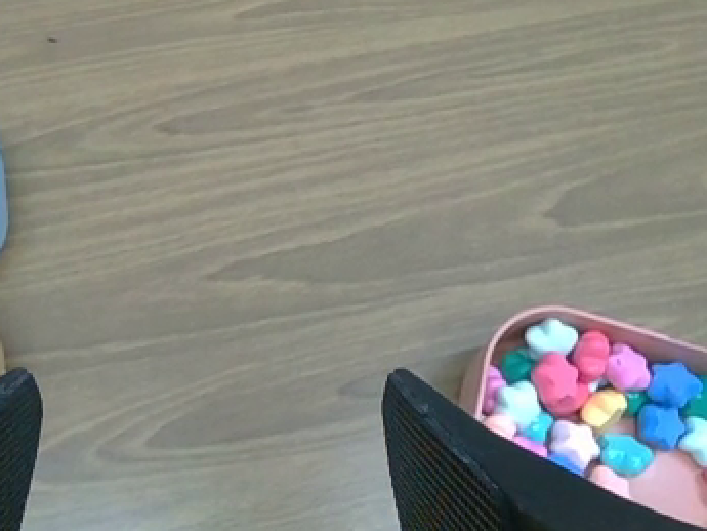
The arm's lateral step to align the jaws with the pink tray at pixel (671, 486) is 21.2 centimetres right.
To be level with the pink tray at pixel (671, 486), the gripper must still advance 8.9 centimetres.
